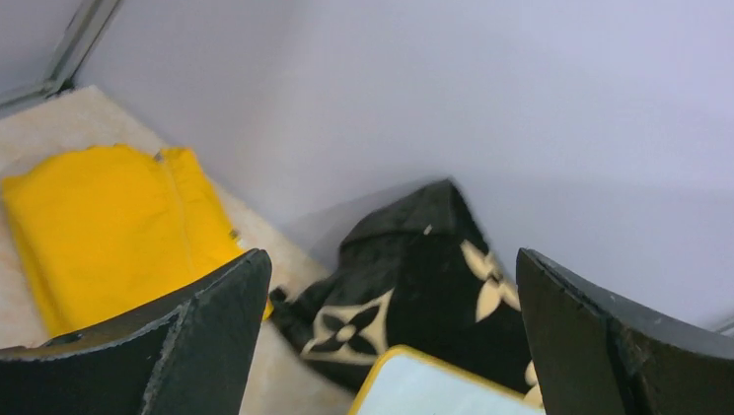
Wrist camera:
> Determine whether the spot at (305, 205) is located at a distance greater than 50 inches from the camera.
No
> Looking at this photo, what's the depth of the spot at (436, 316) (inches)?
The camera sees the spot at (436, 316) at a depth of 24.4 inches.
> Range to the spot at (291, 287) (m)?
Seen from the camera, the spot at (291, 287) lies at a depth of 0.734 metres.
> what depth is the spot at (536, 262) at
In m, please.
The spot at (536, 262) sits 0.125 metres from the camera.
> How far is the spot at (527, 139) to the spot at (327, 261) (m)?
Between the spot at (527, 139) and the spot at (327, 261), the distance is 0.438 metres.
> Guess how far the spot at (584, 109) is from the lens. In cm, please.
The distance from the camera to the spot at (584, 109) is 65.9 centimetres.
